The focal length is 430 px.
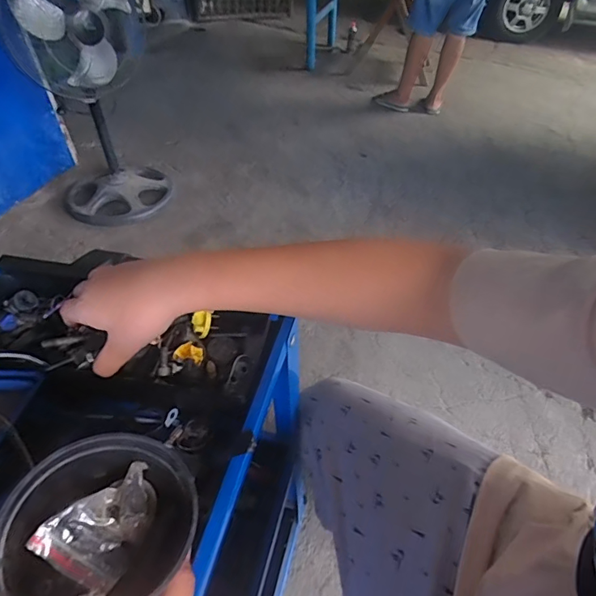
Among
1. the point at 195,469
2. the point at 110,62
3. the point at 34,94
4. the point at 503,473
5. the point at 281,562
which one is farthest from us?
the point at 34,94

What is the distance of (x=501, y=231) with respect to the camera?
1862mm

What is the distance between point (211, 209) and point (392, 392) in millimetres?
1034

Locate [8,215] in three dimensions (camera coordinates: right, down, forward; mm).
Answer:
(-1023, -302, 1618)

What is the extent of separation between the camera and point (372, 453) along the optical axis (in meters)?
0.510

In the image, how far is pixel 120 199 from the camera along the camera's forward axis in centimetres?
165.9

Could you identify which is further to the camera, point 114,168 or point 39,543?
point 114,168

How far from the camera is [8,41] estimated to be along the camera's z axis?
1.235 metres

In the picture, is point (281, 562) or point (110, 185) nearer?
point (281, 562)

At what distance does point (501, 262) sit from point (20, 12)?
1416mm

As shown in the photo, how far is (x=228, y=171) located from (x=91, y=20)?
79.0 cm

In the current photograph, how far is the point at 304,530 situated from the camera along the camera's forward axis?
38.40 inches

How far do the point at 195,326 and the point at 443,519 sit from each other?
0.314 metres

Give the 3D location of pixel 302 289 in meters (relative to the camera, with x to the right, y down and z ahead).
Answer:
(0.005, -0.008, 0.354)

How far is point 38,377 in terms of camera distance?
42.2cm

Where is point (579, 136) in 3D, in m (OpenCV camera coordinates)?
(1.541, -0.882, 2.189)

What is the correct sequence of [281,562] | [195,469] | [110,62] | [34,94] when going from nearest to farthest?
[195,469] < [281,562] < [110,62] < [34,94]

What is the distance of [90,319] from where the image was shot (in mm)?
389

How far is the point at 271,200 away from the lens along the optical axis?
187.9 cm

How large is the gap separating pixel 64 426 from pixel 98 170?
62.60 inches

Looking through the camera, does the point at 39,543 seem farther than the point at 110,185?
No

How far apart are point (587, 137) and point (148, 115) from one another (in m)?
2.231

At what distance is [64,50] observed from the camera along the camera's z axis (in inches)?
49.41
